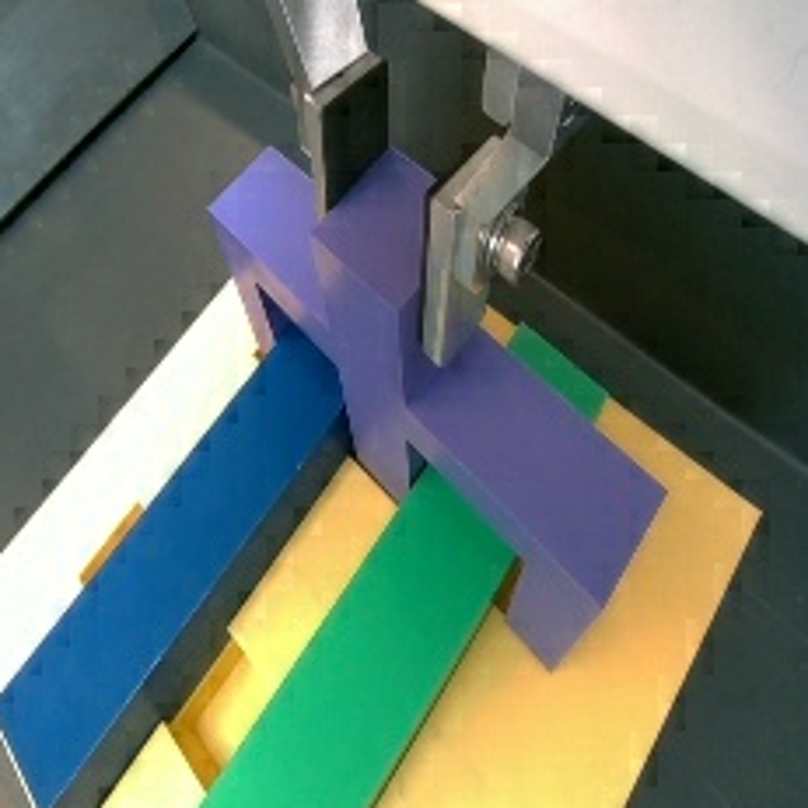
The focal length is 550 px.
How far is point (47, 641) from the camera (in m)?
0.188
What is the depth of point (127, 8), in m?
0.425
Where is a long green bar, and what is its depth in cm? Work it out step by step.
Location: (337, 725)
Endpoints: (306, 654), (419, 730)
Size in the image = √((419 - 306)² + (730 - 654)²) = 136 px
True size ≈ 3.8 cm
Depth = focal length · true size / size in the image = 550 · 3.8 / 136 = 15.4 cm
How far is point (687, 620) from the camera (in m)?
0.183
